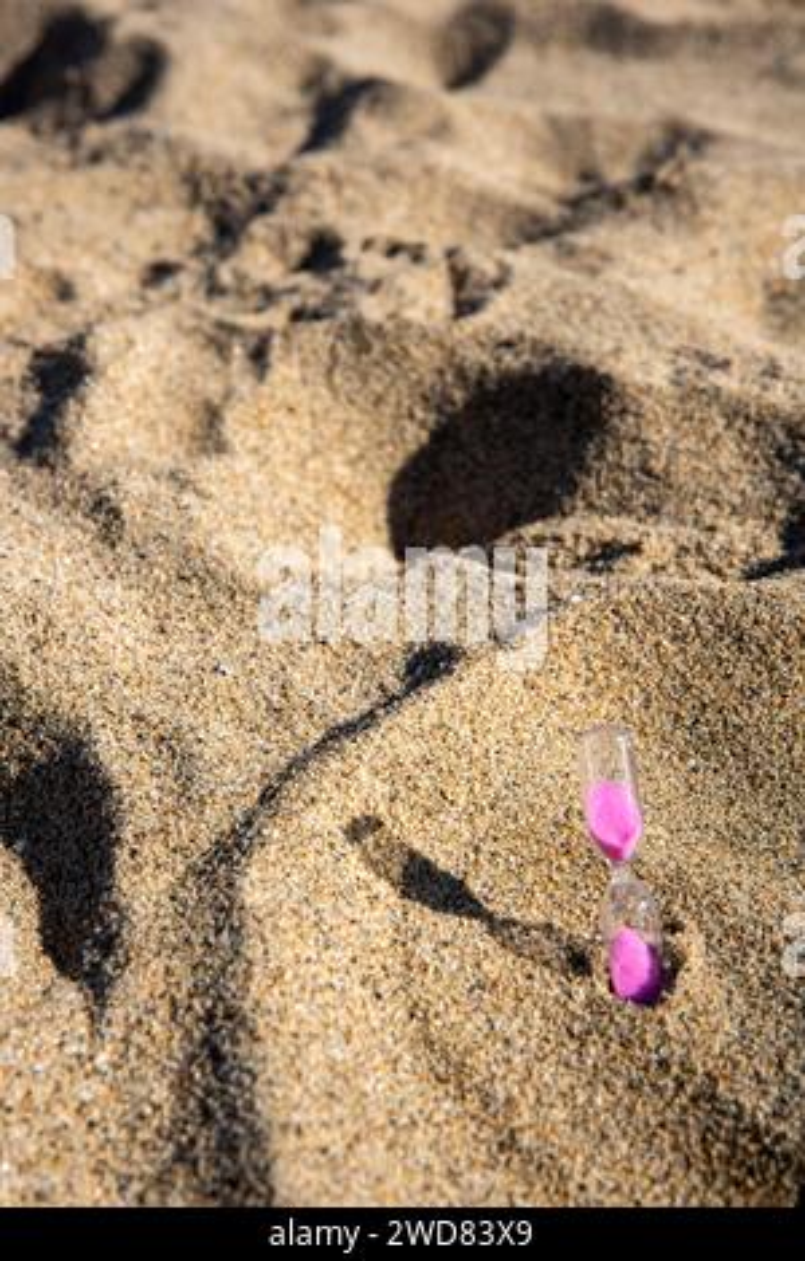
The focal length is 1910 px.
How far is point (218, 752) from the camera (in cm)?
55.3
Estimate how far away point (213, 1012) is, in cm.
49.0
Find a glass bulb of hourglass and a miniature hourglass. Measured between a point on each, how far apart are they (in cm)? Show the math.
Glass bulb of hourglass: at (631, 940), depth ≈ 50.9 cm
Miniature hourglass: at (618, 849), depth ≈ 51.9 cm
Gap across the image ≈ 2.3 cm
Depth gap = 51.9 - 50.9 = 1.0 cm
Total distance = sqrt(gap across the image^2 + depth gap^2) = sqrt(2.3^2 + 1.0^2) = 2.5 cm
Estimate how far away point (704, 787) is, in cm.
56.9
